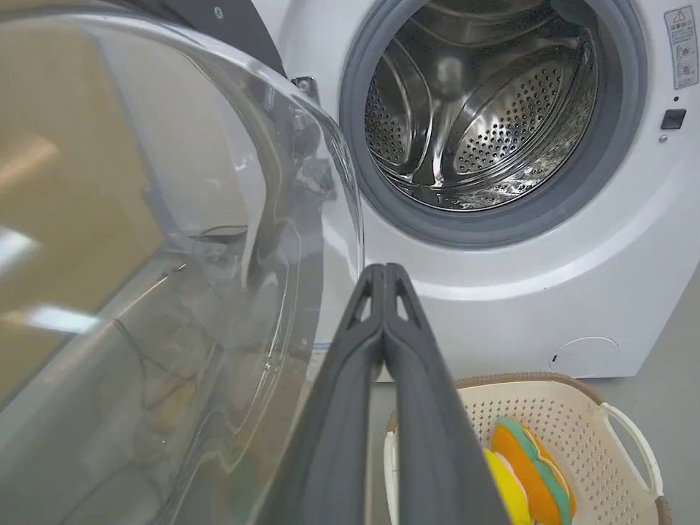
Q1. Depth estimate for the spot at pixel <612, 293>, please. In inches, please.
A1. 18.7 inches

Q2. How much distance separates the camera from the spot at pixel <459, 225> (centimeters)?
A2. 47.8 centimeters

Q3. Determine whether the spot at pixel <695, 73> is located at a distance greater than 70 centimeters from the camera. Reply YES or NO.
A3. NO

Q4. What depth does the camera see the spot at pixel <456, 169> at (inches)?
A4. 30.1 inches

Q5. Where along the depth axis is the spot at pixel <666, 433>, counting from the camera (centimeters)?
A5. 52.2 centimeters

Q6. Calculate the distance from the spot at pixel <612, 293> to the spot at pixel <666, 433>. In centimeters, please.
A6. 28.3 centimeters

